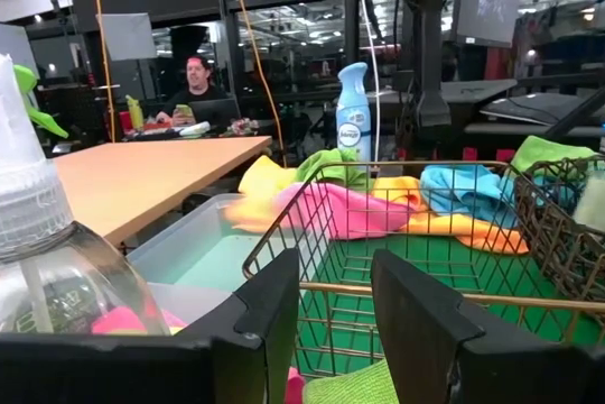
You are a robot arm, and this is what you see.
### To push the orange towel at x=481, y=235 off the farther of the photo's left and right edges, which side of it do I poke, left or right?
Right.

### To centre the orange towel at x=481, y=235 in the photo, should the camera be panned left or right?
Right.

